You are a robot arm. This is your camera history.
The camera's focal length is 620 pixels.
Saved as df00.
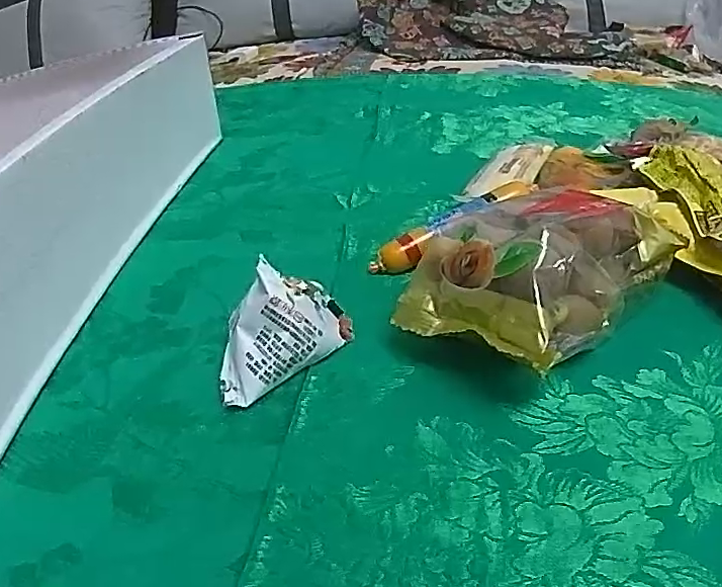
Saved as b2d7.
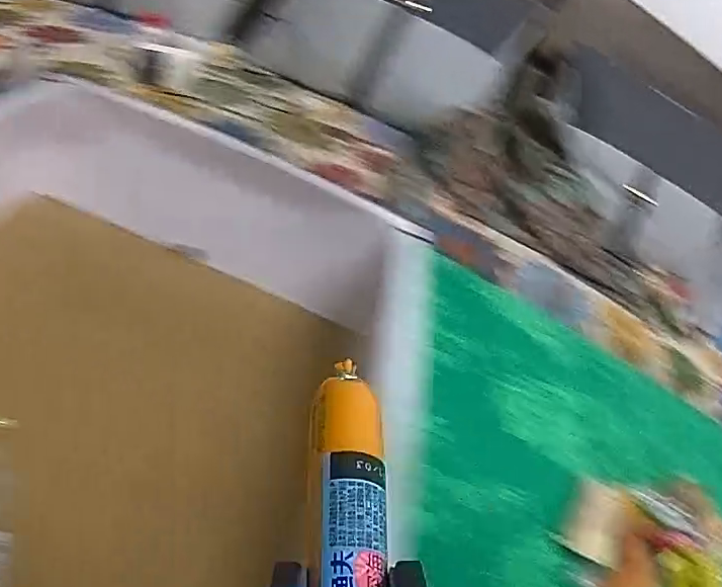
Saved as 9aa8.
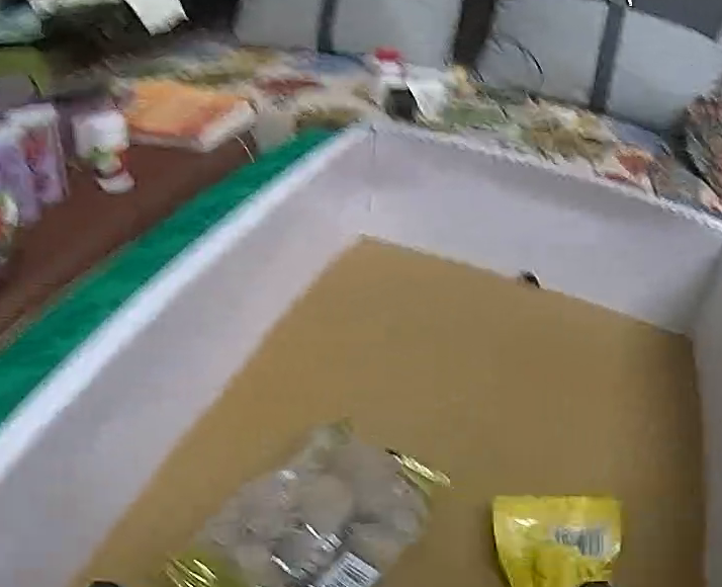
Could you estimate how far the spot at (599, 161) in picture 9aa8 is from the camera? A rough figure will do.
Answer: About 99 centimetres.
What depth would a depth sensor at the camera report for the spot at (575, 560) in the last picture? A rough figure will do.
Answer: About 26 centimetres.
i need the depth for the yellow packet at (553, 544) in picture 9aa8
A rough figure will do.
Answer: About 27 centimetres.
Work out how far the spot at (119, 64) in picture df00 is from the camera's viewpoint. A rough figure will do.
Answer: About 47 centimetres.
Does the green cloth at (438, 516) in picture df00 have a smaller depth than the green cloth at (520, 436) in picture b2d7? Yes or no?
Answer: Yes.
